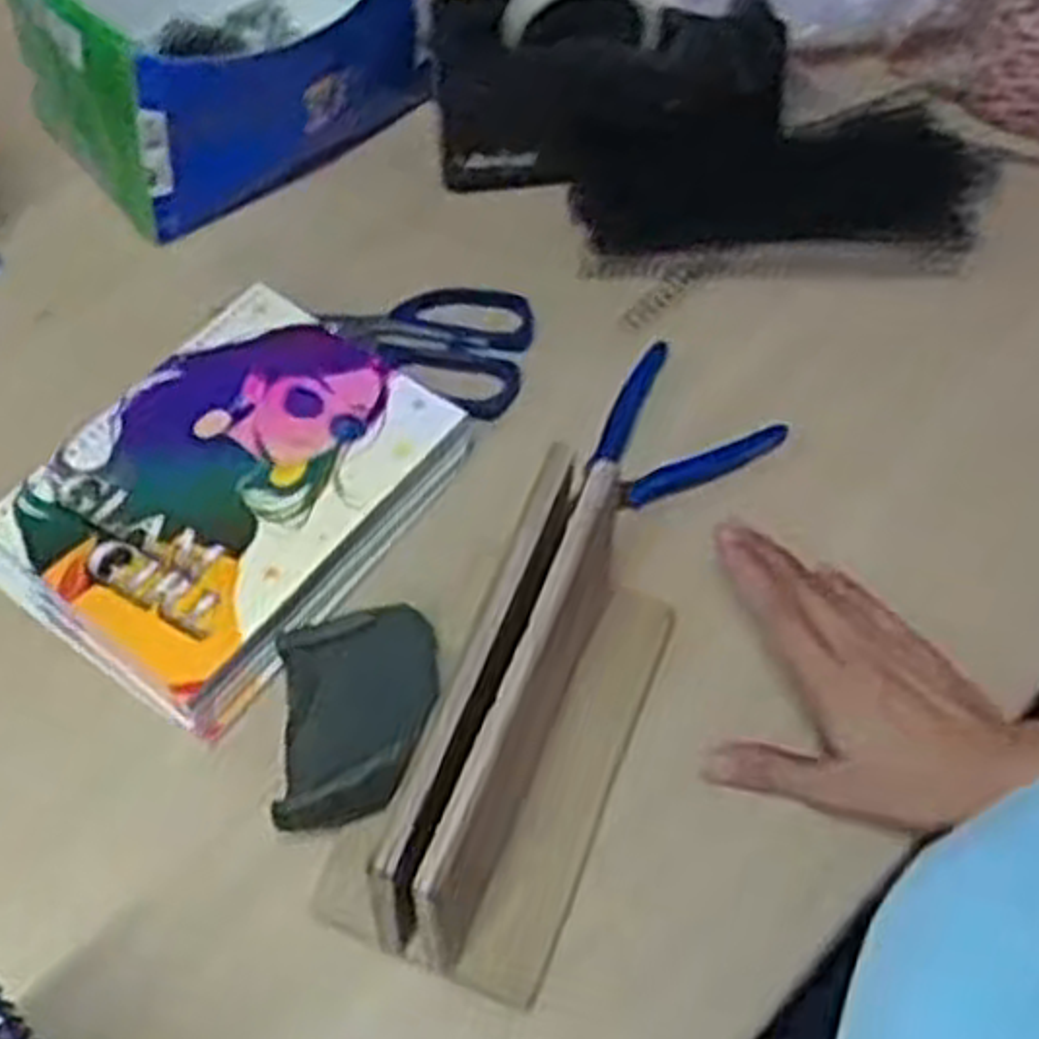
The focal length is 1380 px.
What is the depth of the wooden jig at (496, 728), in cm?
57.4
